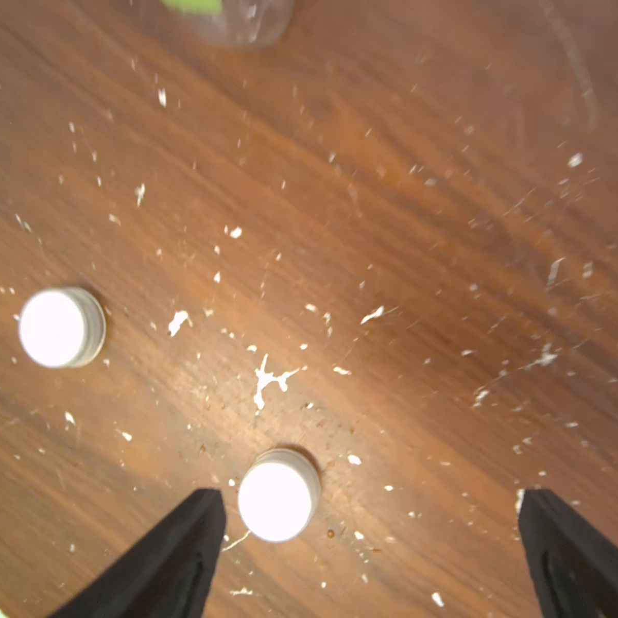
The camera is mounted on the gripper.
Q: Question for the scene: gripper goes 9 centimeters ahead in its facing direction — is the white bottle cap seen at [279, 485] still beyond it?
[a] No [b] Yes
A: [a]
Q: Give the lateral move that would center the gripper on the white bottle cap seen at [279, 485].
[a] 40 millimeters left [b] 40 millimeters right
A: [a]
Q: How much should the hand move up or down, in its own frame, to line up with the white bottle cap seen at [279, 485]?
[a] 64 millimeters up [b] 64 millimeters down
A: [b]
